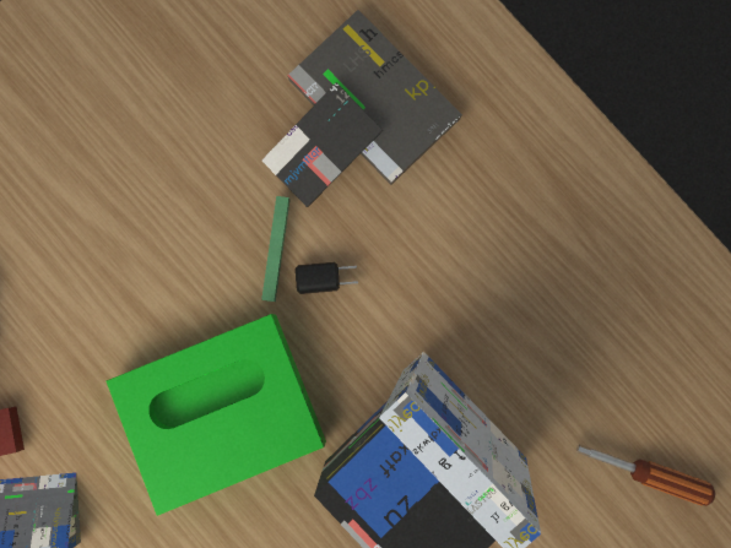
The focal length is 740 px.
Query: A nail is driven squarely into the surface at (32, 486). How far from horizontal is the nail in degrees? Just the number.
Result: 64
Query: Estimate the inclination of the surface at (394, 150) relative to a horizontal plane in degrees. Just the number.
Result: 0
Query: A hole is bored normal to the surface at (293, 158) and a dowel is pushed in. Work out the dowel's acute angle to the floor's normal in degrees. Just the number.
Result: 12
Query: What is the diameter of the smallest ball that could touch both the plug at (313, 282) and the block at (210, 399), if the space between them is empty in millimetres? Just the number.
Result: 26
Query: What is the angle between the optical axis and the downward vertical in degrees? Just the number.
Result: 4
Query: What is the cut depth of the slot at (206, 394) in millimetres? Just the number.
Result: 15
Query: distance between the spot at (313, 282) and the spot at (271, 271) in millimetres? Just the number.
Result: 36
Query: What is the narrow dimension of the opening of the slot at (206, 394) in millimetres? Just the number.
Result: 29
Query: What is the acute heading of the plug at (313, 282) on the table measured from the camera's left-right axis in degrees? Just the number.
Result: 5
